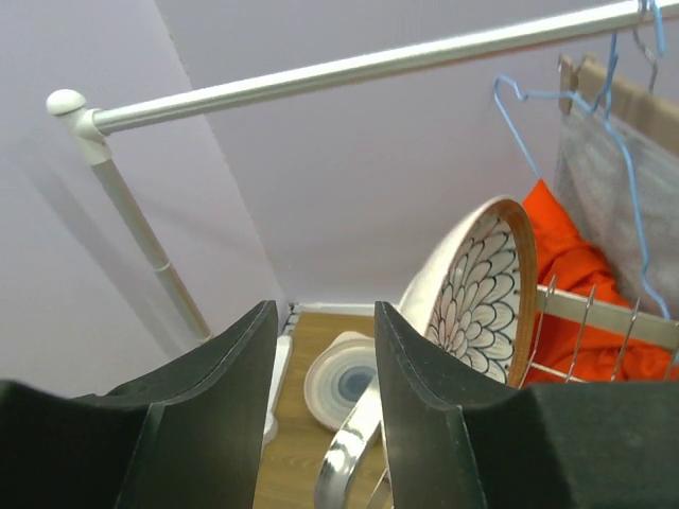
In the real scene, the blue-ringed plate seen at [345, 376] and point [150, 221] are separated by 421 mm, point to point.
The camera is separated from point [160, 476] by 60 mm.
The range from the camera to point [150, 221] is 556 mm.
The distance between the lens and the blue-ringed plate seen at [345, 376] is 751 mm.
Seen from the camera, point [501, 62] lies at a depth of 530 mm.
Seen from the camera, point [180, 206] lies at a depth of 615 mm.
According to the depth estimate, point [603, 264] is 418 mm from the camera.
